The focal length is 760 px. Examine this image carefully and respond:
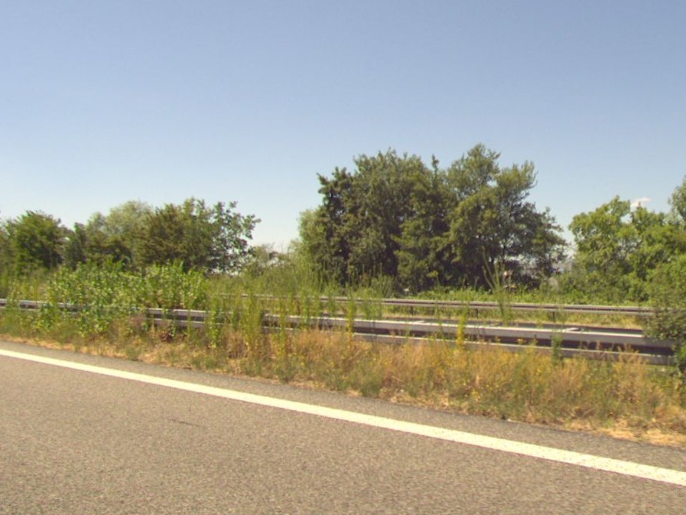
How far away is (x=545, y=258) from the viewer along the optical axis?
39716mm

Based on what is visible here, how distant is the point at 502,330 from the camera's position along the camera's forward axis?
903cm

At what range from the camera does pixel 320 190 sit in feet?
155

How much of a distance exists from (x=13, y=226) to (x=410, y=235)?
56107 millimetres

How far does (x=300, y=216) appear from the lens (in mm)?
58401

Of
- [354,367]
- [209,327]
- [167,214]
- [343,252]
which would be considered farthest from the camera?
[167,214]

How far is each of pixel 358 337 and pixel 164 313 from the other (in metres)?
5.32

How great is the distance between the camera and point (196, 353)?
13702 millimetres

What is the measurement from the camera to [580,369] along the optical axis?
7641 millimetres

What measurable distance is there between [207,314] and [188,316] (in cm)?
106

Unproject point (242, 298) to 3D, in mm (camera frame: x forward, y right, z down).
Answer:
(12720, -1591, 644)

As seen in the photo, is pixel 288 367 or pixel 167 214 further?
pixel 167 214

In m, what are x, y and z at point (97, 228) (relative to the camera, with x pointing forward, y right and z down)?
(80.18, -24.07, -2.80)

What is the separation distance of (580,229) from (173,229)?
3483cm

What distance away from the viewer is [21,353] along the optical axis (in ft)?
49.2

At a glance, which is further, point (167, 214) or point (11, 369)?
point (167, 214)

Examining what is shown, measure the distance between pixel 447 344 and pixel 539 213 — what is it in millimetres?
31656

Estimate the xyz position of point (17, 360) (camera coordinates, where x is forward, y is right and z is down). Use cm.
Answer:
(1346, -529, 166)

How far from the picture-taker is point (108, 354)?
1454cm

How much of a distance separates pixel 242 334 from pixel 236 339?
1056 millimetres

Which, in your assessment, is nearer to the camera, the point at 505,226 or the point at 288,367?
the point at 288,367

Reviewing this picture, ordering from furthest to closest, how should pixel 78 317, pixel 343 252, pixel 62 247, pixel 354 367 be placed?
pixel 62 247 → pixel 343 252 → pixel 78 317 → pixel 354 367

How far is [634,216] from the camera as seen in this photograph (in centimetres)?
3296
